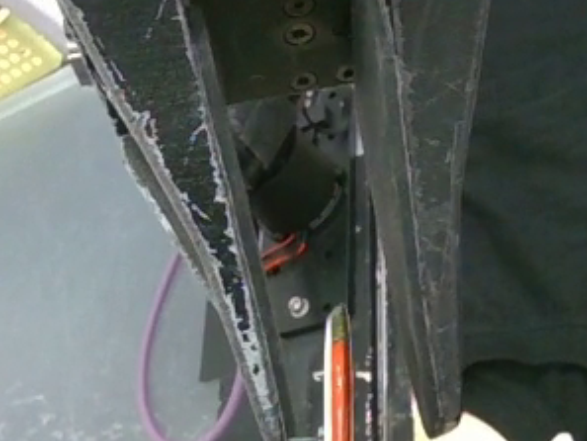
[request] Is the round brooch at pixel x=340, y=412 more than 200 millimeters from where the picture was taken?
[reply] nope
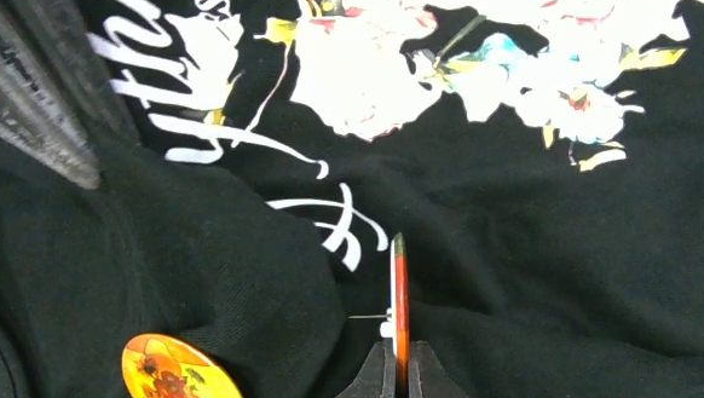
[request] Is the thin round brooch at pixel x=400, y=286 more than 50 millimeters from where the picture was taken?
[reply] yep
